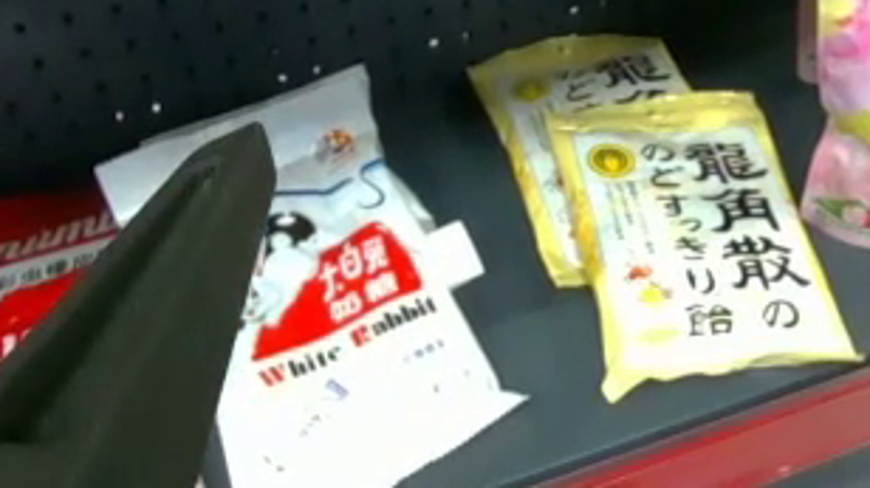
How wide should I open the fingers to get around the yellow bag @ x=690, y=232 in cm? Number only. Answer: 12.1
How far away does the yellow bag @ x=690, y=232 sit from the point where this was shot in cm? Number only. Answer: 49.2
